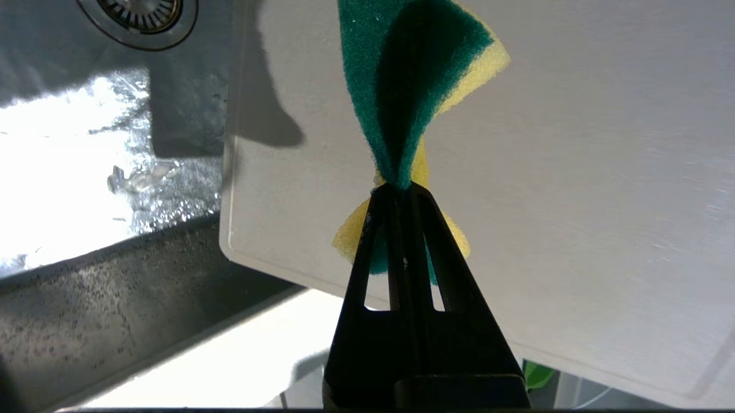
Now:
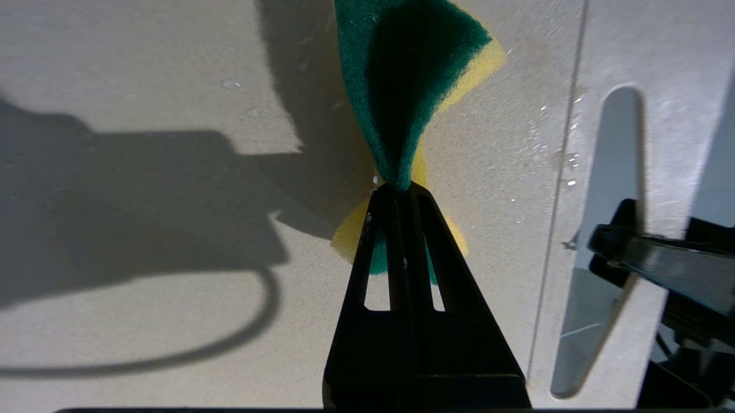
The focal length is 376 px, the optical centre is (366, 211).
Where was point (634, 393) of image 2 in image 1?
out of view
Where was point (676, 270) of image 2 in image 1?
out of view
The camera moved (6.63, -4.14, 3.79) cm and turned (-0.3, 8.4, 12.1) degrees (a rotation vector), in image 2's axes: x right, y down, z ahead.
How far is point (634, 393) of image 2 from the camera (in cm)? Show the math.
Same point in image 1: out of view, so can't triangulate
Depth ~ 19.8 cm
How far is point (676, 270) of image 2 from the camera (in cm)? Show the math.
Same point in image 1: out of view, so can't triangulate
Depth ~ 15.3 cm
